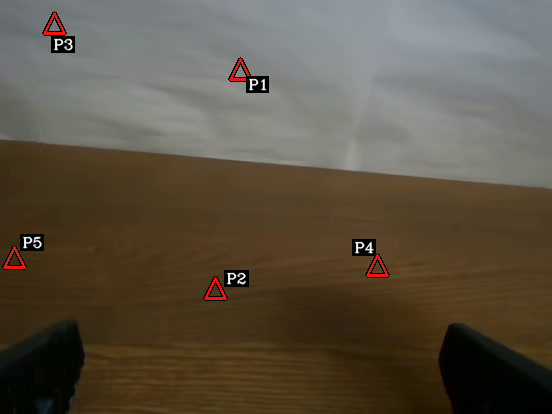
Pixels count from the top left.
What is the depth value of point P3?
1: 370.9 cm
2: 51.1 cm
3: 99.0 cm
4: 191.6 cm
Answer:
2
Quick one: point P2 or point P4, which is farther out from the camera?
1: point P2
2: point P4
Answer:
2
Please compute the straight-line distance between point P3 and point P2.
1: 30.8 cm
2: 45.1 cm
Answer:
2
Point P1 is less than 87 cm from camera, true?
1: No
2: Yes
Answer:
2
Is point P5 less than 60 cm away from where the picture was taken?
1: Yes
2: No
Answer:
1
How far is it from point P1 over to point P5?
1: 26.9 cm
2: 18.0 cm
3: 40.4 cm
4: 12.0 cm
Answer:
3
